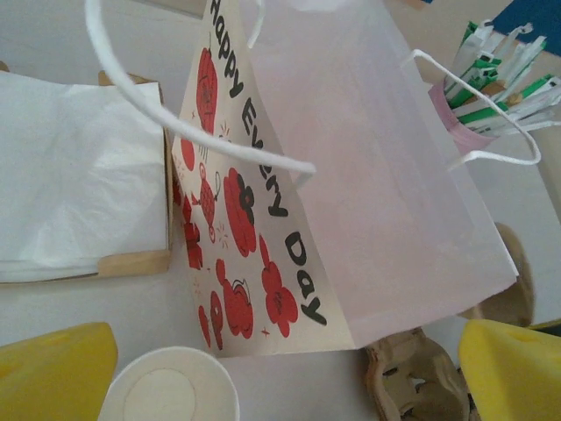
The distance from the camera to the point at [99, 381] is 8.7 cm.
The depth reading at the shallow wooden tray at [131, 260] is 30.9 cm.
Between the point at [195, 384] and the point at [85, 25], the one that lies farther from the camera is the point at [85, 25].
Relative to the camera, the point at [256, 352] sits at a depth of 22.2 cm.
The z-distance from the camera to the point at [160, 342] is 33.8 cm.
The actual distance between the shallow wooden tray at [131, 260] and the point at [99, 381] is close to 23.9 cm.
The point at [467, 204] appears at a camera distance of 19.6 cm.
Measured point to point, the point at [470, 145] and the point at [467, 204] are 27.1 cm apart.
